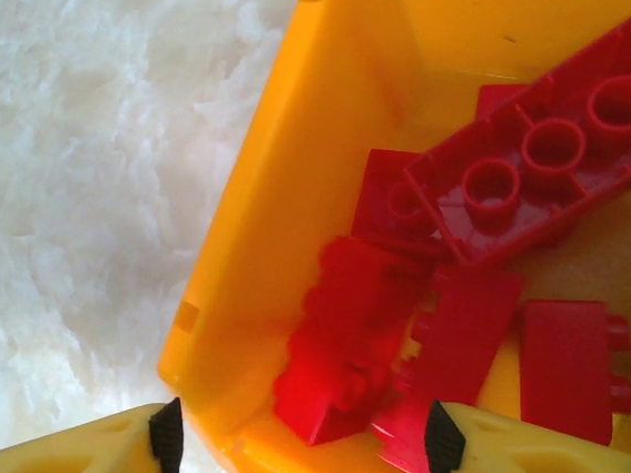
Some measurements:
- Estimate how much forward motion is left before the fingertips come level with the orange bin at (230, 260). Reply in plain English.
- Along the tool axis, the orange bin at (230, 260) sits beyond the tool tip by 3.3 centimeters.
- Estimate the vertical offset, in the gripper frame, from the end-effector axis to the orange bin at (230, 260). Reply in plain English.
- The TCP, moving up or down in gripper coordinates to center on the orange bin at (230, 260), needs to go 2.3 centimeters up.
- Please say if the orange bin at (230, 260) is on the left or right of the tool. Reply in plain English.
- The lateral correction needed for the orange bin at (230, 260) is to the left.
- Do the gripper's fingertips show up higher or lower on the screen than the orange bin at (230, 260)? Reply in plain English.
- The gripper's fingertips are lower in the photo.
